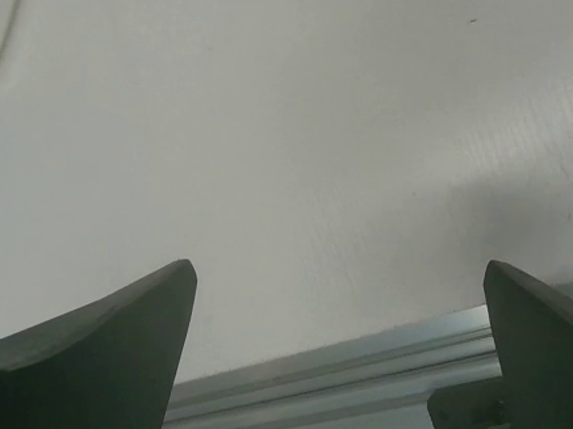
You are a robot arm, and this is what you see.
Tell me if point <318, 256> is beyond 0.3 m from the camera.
yes
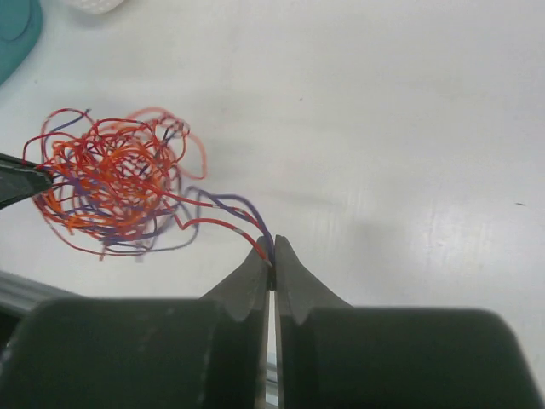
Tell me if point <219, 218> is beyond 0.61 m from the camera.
no
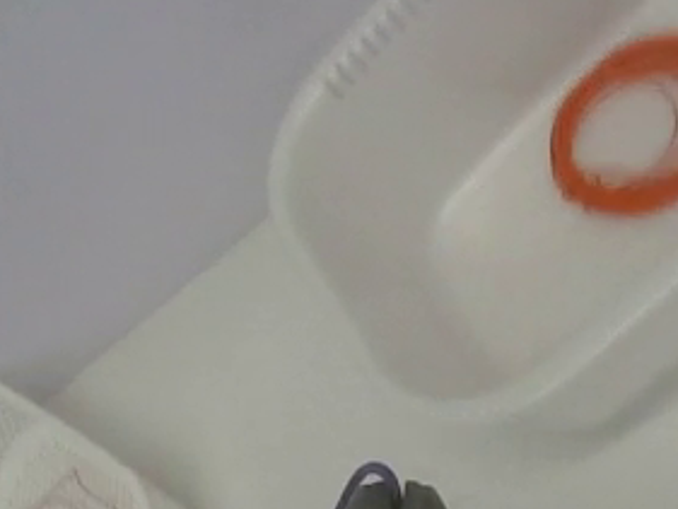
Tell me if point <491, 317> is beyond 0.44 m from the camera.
yes
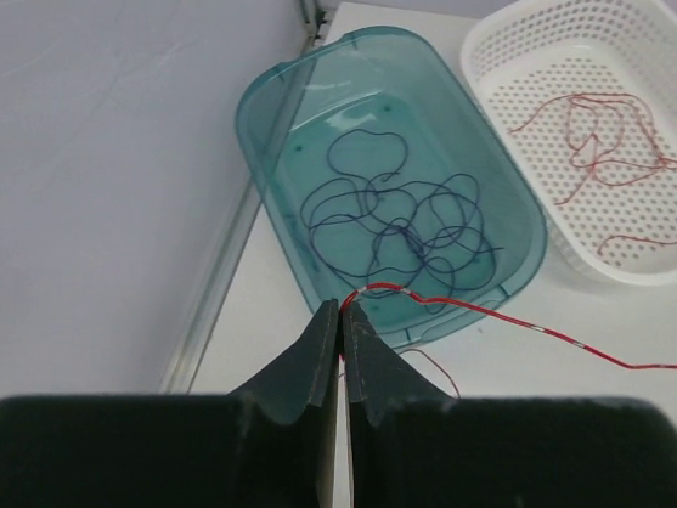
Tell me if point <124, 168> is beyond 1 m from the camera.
no
